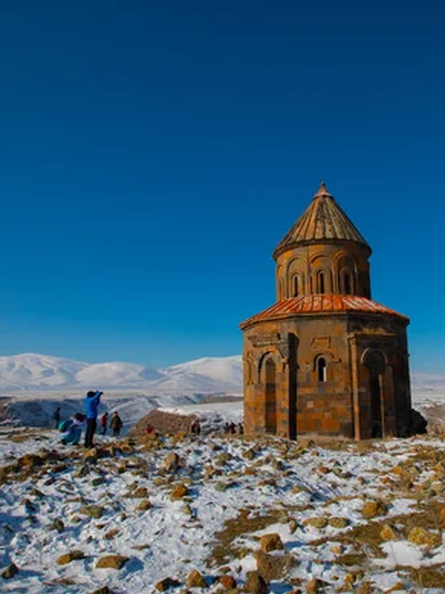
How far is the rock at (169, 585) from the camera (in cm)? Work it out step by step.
Edge pixels: (155, 589), (179, 580)
Actual size ≈ 29.3 cm
Size in pixels = √((179 - 155)² + (589 - 580)²) = 26 px
Focal length ≈ 450 px
Depth = focal length · actual size / size in pixels = 450 · 29.3 / 26 = 507.1 cm
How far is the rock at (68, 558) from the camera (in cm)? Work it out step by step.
Edge pixels: (56, 562), (84, 553)
Actual size ≈ 38.6 cm
Size in pixels = √((84 - 56)² + (562 - 553)²) = 29 px
Depth = focal length · actual size / size in pixels = 450 · 38.6 / 29 = 599.0 cm
